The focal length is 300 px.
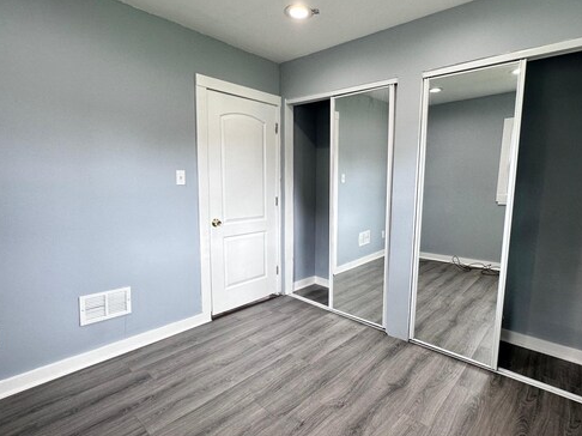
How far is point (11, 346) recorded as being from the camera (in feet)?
6.50

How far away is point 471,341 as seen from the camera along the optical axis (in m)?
2.28

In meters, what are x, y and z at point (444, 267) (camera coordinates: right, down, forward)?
(1.70, 0.54, 3.12)

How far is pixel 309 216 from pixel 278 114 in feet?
4.09

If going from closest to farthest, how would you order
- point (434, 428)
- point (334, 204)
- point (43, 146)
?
1. point (434, 428)
2. point (43, 146)
3. point (334, 204)

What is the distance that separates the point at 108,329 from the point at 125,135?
1.41 metres

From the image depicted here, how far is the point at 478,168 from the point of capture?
287 cm

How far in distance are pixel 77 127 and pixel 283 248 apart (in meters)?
2.11

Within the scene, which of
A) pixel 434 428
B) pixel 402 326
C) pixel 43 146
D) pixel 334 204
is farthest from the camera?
pixel 334 204

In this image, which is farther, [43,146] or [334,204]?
[334,204]

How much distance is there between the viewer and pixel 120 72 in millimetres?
2237

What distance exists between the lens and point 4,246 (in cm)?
192

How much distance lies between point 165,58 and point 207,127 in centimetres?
58

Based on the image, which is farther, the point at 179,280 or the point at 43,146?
the point at 179,280

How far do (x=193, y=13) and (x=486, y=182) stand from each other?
296 cm

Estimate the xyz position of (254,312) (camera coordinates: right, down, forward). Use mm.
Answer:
(-340, 942, 3064)

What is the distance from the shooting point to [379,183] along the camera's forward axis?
3456 mm

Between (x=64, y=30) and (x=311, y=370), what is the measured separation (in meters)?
2.72

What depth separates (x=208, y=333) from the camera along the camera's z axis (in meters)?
2.66

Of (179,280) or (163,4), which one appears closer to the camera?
(163,4)

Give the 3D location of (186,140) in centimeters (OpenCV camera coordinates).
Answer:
(-84, -64, 258)

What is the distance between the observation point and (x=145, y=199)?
2.42 metres

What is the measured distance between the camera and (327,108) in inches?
138
